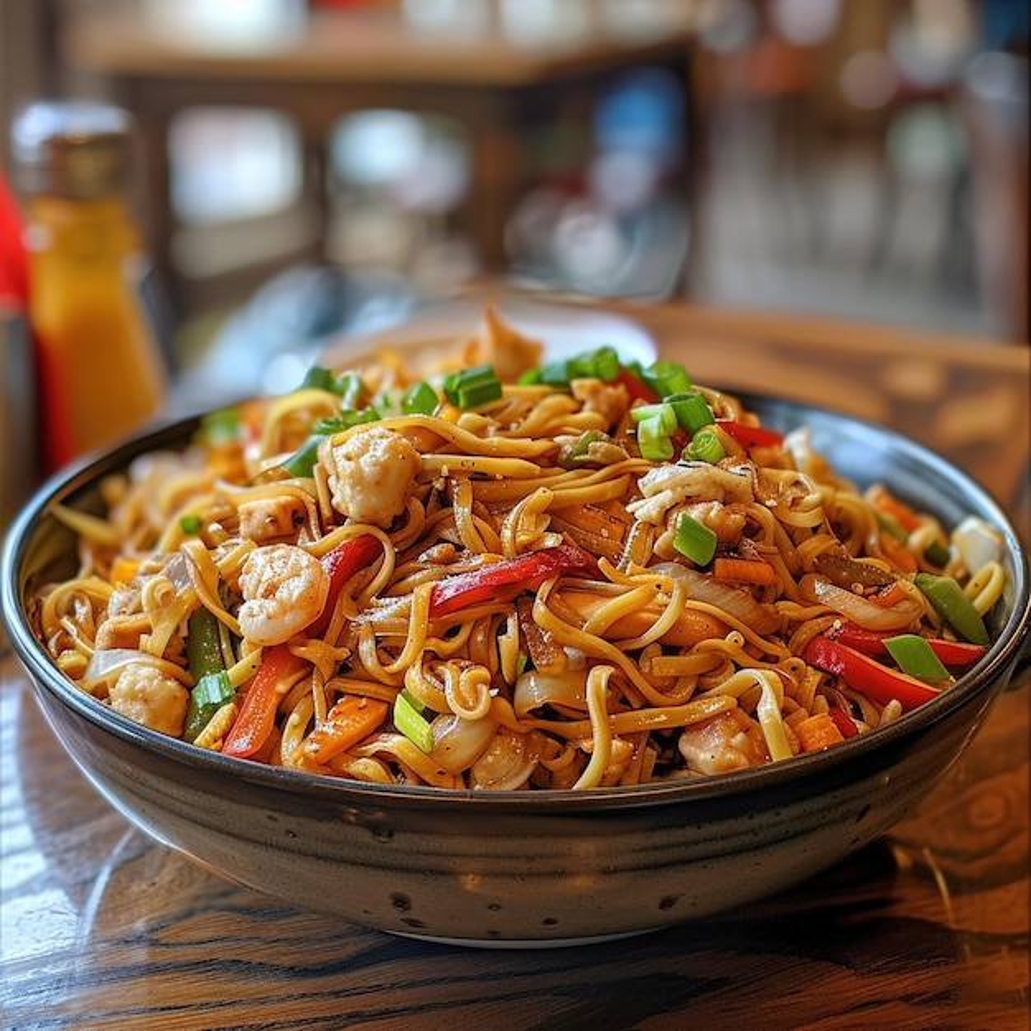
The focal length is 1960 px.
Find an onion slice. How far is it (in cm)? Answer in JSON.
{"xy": [858, 605], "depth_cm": 48.0}
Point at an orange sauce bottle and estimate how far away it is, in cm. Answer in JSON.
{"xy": [86, 279], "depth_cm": 68.6}
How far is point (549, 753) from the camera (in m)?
0.453
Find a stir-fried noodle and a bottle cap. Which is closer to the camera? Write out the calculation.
Stir-fried noodle: pixel (514, 583), depth ≈ 46.8 cm
Bottle cap: pixel (71, 147), depth ≈ 66.7 cm
Comparison: 46.8 < 66.7
Answer: stir-fried noodle
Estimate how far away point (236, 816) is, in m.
0.428
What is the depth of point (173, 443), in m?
0.586
